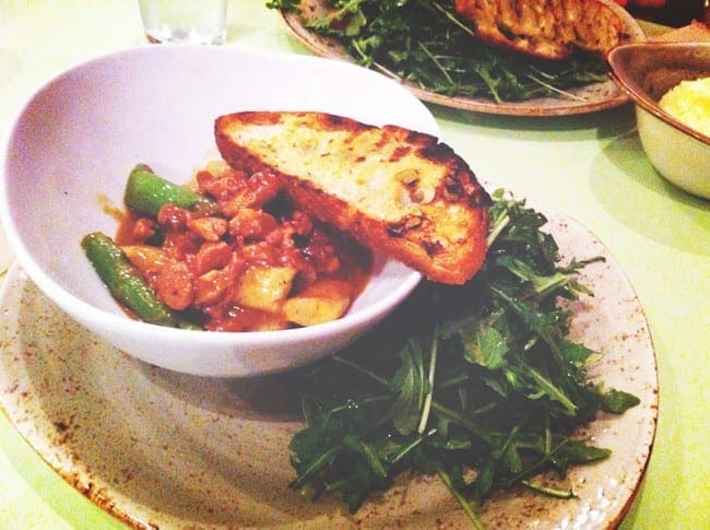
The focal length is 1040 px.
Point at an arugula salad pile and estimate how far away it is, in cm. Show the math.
Location: (460, 384)
Opposite edges: (296, 489), (588, 292)
Size in the image = sqrt((588 - 296)^2 + (489 - 292)^2) = 352 px
True size ≈ 14.1 cm
Depth = focal length * true size / size in the image = 1040 * 14.1 / 352 = 41.7 cm
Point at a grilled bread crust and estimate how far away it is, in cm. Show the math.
Location: (370, 184)
Opposite edges: (222, 116), (484, 238)
Size in the image = sqrt((484 - 222)^2 + (238 - 116)^2) = 289 px
True size ≈ 12.4 cm
Depth = focal length * true size / size in the image = 1040 * 12.4 / 289 = 44.6 cm
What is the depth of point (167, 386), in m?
0.427
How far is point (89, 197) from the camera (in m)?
0.461
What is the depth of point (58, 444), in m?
0.389
